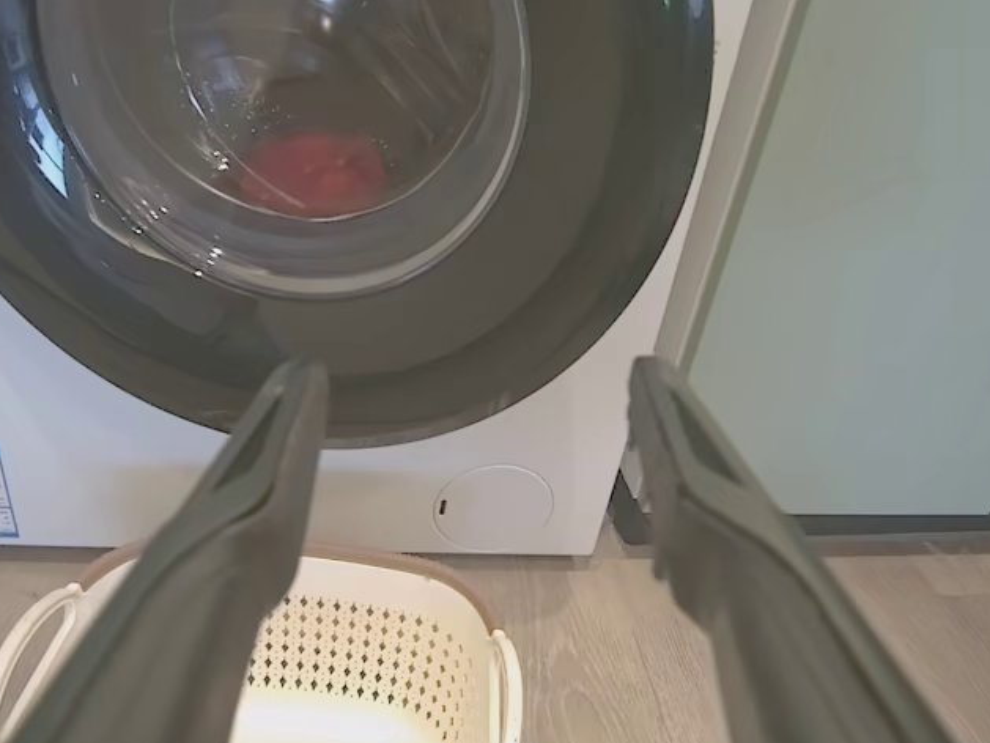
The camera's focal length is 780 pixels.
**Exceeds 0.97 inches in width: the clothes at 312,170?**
Yes

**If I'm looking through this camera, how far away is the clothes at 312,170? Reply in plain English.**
From where the picture was taken, the clothes at 312,170 is about 55.9 centimeters away.

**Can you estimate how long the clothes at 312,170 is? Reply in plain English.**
The length of the clothes at 312,170 is about 10.1 centimeters.

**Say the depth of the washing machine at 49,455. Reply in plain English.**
From the lens, the washing machine at 49,455 is about 63.6 centimeters away.

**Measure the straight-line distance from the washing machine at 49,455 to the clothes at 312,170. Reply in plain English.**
The actual distance between the washing machine at 49,455 and the clothes at 312,170 is close to 33.5 centimeters.

